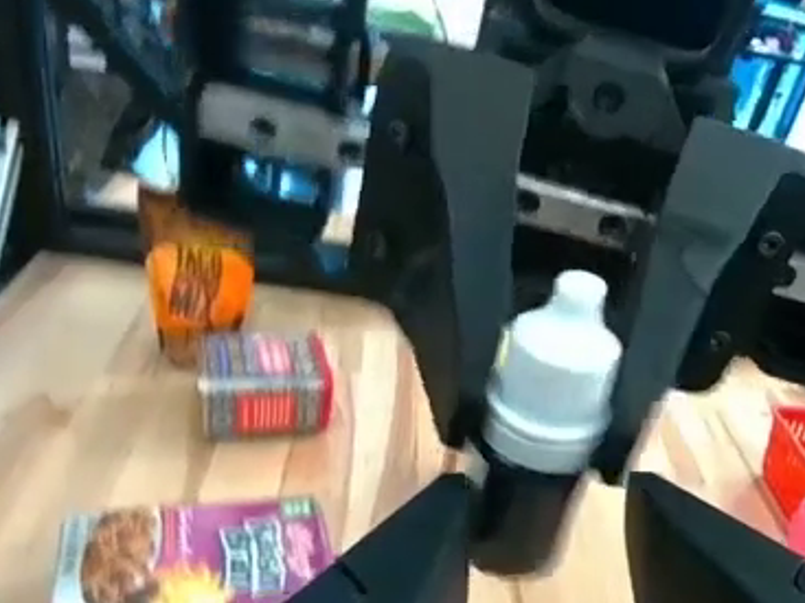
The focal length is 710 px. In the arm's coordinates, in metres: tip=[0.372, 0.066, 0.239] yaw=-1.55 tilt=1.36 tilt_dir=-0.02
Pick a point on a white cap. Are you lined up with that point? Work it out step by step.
White cap: pixel (551, 384)
Where the gripper would land if lowered vertically: (562, 511)
Gap right in the image ≈ -0.008 m
Gap up in the image ≈ -0.007 m, ignoring height (the point only appears above the landing spot because of the viewpoint)
Image right, in the arm's axes = (cos(yaw), sin(yaw)) = (cos(-1.55), sin(-1.55)) = (0.021, -1.000)
Image up, in the arm's axes = (-sin(yaw), cos(yaw)) = (1.000, 0.021)
Move = gap right · image right + gap up · image up = -0.008 · (0.021, -1.000) + (-0.007) · (1.000, 0.021) = (-0.007, 0.008) m
Target = tip + move = (0.372, 0.066) + (-0.007, 0.008) = (0.365, 0.074) m
Length of the move = √((-0.007)² + 0.008²) = 0.011 m
Lined up (within 0.02 m)? 0.011 < 0.02, so yes
